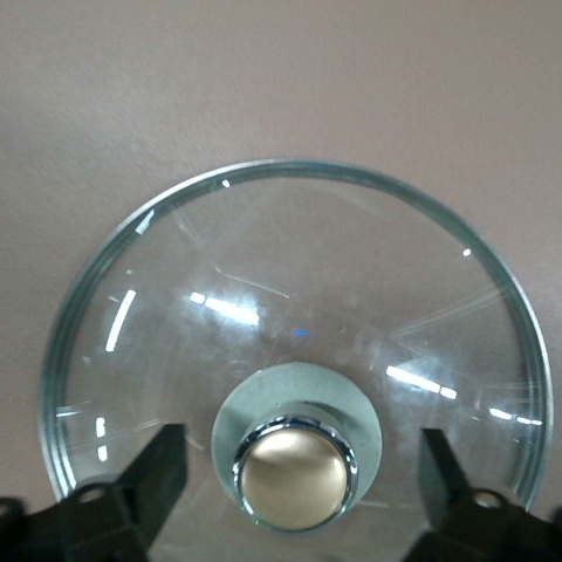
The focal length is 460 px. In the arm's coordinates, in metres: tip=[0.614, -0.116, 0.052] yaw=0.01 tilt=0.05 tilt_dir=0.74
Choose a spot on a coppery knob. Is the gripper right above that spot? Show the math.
Coppery knob: pixel (296, 473)
Going straight down, the gripper lands at: (303, 457)
Gap right in the image ~ -0.003 m
Gap up in the image ~ -0.004 m
Image right, in the arm's axes = (cos(yaw), sin(yaw)) = (cos(0.01), sin(0.01)) = (1.000, 0.010)
Image up, in the arm's axes = (-sin(yaw), cos(yaw)) = (-0.010, 1.000)
Move = gap right * image right + gap up * image up = -0.003 * (1.000, 0.010) + (-0.004) * (-0.010, 1.000) = (-0.003, -0.004) m
Goal = tip + move = (0.614, -0.116) + (-0.003, -0.004) = (0.611, -0.120) m
Length of the move = sqrt((-0.003)**2 + (-0.004)**2) = 0.005 m
Lined up (within 0.02 m)? 0.005 < 0.02, so yes
